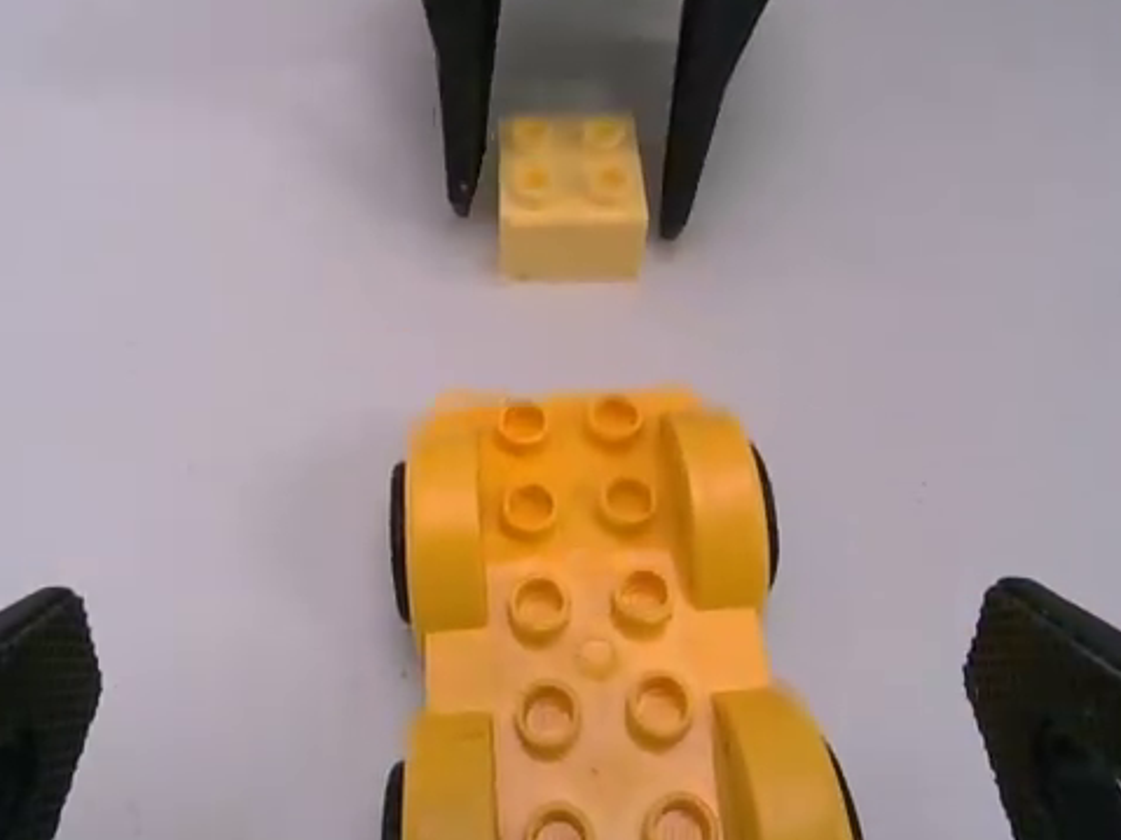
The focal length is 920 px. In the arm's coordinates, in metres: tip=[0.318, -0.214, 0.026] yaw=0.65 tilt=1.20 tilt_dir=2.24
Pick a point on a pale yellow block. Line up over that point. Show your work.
Pale yellow block: at (574, 218)
Where the gripper would land: (552, 751)
Offset right in the image ≈ 0.007 m
Offset up in the image ≈ 0.109 m
Image right, in the arm's axes = (cos(yaw), sin(yaw)) = (cos(0.65), sin(0.65)) = (0.796, 0.605)
Image up, in the arm's axes = (-sin(yaw), cos(yaw)) = (-0.605, 0.796)
Move = offset right · image right + offset up · image up = 0.007 · (0.796, 0.605) + 0.109 · (-0.605, 0.796) = (-0.060, 0.091) m
New position = tip + move = (0.318, -0.214) + (-0.060, 0.091) = (0.258, -0.123) m
Distance to move = √((-0.060)² + 0.091²) = 0.109 m
Already lined up (within 0.02 m)? 0.109 ≥ 0.02, so no
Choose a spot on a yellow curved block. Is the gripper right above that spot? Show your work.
Yellow curved block: at (778, 785)
Where the gripper would land: (552, 751)
Offset right in the image ≈ 0.029 m
Offset up in the image ≈ -0.007 m
Image right, in the arm's axes = (cos(yaw), sin(yaw)) = (cos(0.65), sin(0.65)) = (0.796, 0.605)
Image up, in the arm's axes = (-sin(yaw), cos(yaw)) = (-0.605, 0.796)
Move = offset right · image right + offset up · image up = 0.029 · (0.796, 0.605) + (-0.007) · (-0.605, 0.796) = (0.027, 0.012) m
New position = tip + move = (0.318, -0.214) + (0.027, 0.012) = (0.345, -0.202) m
Distance to move = √(0.027² + 0.012²) = 0.030 m
Lined up (within 0.02 m)? 0.030 ≥ 0.02, so no
